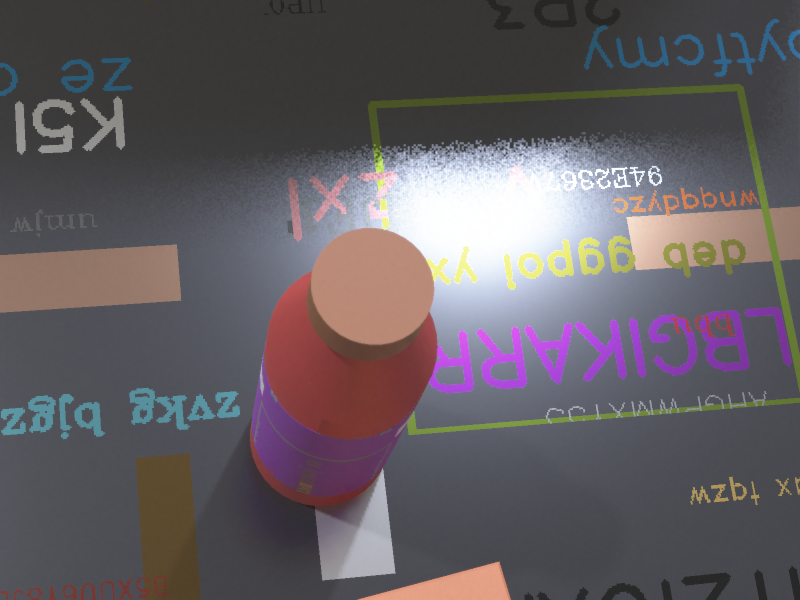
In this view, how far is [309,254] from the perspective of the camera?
0.534 m

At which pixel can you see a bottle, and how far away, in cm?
(344, 367), 39.1 cm

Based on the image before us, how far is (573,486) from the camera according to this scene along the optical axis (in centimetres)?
51.9

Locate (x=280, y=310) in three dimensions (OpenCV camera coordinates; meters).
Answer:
(-0.031, 0.003, 0.412)

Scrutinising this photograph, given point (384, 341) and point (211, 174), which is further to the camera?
point (211, 174)

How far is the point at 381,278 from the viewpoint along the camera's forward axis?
37.8 cm

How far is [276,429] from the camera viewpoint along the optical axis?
447 mm

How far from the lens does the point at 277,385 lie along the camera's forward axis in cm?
41.5

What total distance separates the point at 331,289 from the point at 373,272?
0.44 inches

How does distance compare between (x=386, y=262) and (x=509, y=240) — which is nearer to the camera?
(x=386, y=262)

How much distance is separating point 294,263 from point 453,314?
0.057 metres

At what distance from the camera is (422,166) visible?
0.550m

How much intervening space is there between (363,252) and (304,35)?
0.663 ft

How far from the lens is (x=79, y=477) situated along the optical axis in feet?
1.633

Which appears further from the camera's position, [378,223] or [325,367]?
[378,223]

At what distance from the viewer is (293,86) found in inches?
21.81

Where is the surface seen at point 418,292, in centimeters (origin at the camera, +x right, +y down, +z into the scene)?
(0.4, -0.2, 37.8)

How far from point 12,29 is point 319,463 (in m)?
0.204
